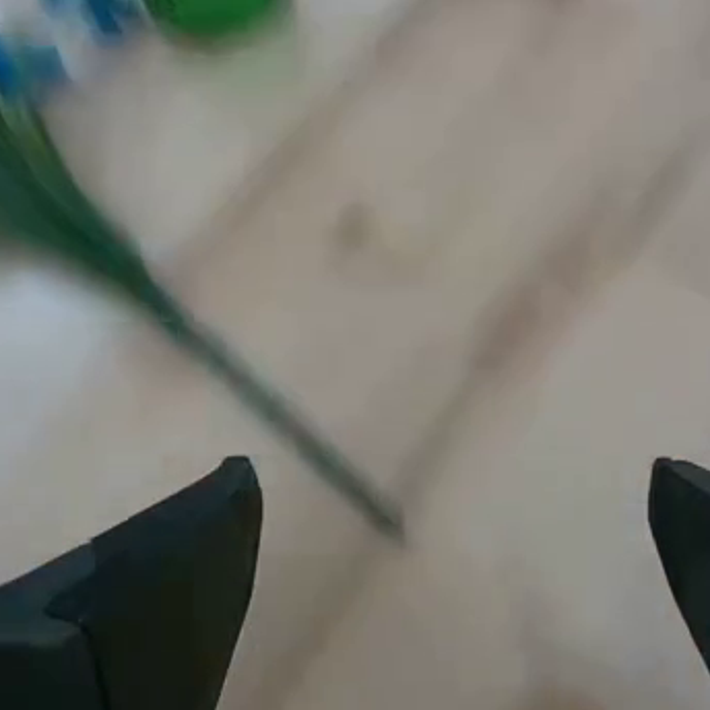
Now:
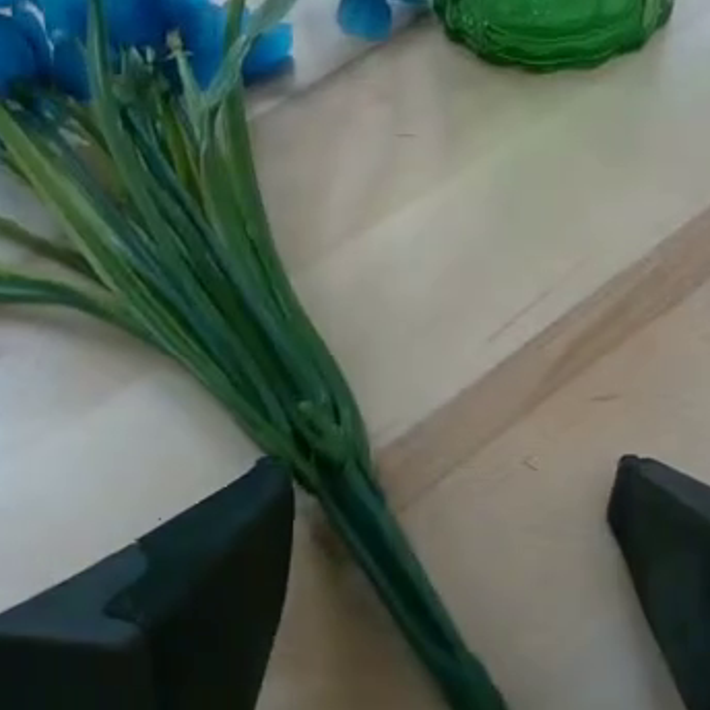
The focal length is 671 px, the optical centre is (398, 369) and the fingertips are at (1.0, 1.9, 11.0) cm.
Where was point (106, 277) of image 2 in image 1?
out of view
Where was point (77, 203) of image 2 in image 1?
out of view
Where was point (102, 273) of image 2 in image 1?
out of view
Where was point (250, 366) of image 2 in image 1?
[84, 249]
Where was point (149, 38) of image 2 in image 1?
out of view
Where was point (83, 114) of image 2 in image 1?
out of view
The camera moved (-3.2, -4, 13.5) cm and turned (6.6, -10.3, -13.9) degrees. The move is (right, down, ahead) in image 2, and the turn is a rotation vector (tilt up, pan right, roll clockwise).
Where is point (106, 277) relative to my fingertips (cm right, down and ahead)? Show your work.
Match in image 1: out of view, so can't triangulate
Estimated depth ≈ 12.8 cm
Right of the camera = (x - centre x) * depth / focal length = (106 - 398) * 12.8 / 671 = -5.6 cm
Down from the camera = (y - centre y) * depth / focal length = (277 - 369) * 12.8 / 671 = -1.8 cm
Offset = (right, down, depth) - fingertips = (-5.6, -1.8, 12.8) - (1.0, 1.9, 11.0) = (-6.6, -3.7, 1.8) cm
Between the fingers? no
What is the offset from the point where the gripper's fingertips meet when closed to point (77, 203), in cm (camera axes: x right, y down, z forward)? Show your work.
Match in image 1: out of view, so can't triangulate
Estimated depth ≈ 13.2 cm
Right of the camera = (x - centre x) * depth / focal length = (77 - 398) * 13.2 / 671 = -6.3 cm
Down from the camera = (y - centre y) * depth / focal length = (203 - 369) * 13.2 / 671 = -3.3 cm
Offset = (right, down, depth) - fingertips = (-6.3, -3.3, 13.2) - (1.0, 1.9, 11.0) = (-7.3, -5.2, 2.2) cm
Between the fingers? no
